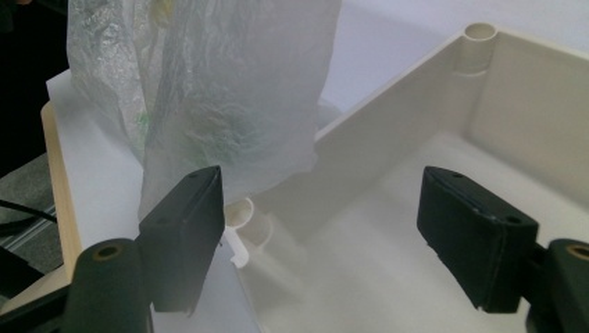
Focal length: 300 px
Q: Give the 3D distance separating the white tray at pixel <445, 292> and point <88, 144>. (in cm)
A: Roughly 37.3 centimetres.
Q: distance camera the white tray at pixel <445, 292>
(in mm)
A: Roughly 173 millimetres.
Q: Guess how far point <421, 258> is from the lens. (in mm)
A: Roughly 185 millimetres.
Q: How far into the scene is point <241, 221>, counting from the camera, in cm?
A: Roughly 14.2 centimetres.
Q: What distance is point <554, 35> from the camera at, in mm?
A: Roughly 266 millimetres.
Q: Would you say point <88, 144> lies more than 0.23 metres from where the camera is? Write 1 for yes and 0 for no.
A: 1
